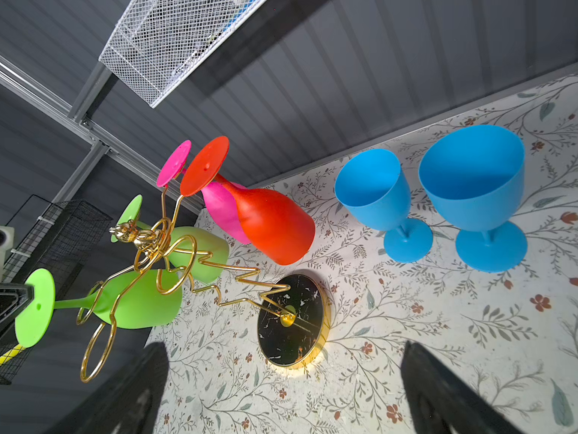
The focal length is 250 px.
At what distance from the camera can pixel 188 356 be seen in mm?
614

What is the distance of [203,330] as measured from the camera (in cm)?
62.6

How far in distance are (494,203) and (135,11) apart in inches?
21.32

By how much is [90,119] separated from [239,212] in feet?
2.464

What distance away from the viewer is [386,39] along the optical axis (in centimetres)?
42.9

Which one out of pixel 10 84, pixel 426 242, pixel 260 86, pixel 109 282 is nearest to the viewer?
pixel 109 282

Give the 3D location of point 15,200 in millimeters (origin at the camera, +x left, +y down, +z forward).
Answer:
(702, -41, 633)

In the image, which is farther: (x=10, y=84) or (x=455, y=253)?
(x=10, y=84)

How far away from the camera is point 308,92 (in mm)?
541

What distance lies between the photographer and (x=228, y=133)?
69.3cm

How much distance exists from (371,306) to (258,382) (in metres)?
0.246

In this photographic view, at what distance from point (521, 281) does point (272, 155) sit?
586 millimetres

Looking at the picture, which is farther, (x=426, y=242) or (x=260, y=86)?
(x=260, y=86)

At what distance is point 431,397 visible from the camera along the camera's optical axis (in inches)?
3.07

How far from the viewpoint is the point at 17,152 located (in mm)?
649

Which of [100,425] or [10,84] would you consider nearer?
[100,425]

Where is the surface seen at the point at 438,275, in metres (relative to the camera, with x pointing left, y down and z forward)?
(-0.212, 0.077, 0.363)

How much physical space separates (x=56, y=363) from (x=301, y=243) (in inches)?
30.19

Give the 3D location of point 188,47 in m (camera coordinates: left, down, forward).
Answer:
(0.166, -0.261, 0.408)

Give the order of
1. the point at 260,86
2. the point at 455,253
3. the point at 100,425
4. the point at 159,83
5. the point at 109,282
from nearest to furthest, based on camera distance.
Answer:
the point at 100,425 → the point at 109,282 → the point at 455,253 → the point at 159,83 → the point at 260,86

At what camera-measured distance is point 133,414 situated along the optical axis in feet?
0.256

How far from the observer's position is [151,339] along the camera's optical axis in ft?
2.473

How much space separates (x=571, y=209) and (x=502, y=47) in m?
0.267
